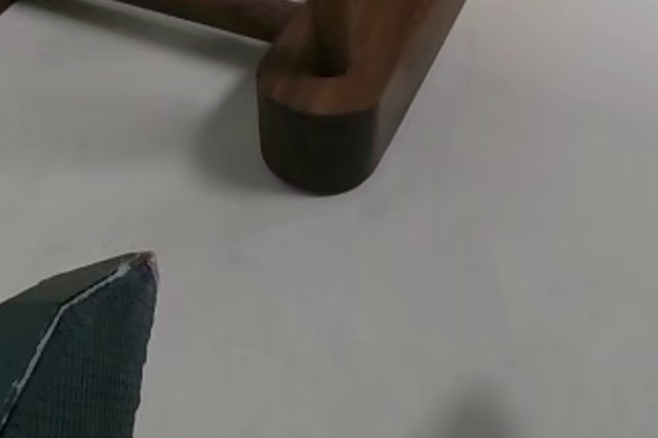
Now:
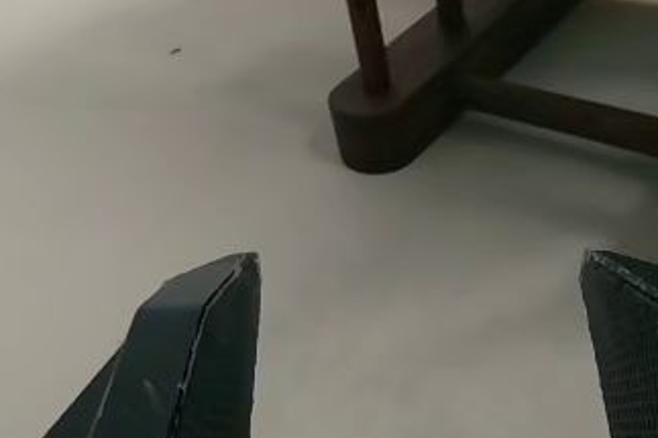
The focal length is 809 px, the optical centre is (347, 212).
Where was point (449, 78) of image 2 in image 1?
out of view
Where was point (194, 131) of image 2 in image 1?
out of view
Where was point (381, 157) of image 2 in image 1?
out of view
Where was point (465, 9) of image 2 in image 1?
out of view
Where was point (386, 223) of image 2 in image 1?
out of view
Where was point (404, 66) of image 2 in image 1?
out of view
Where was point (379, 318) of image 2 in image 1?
out of view
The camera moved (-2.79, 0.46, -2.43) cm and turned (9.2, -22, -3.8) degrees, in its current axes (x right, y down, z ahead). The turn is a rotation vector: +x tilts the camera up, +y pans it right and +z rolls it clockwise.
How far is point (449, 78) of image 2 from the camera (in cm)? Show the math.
Same point in image 1: out of view, so can't triangulate
Estimated depth: about 22.4 cm
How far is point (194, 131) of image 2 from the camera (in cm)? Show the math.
Same point in image 1: out of view, so can't triangulate
Estimated depth: about 24.8 cm
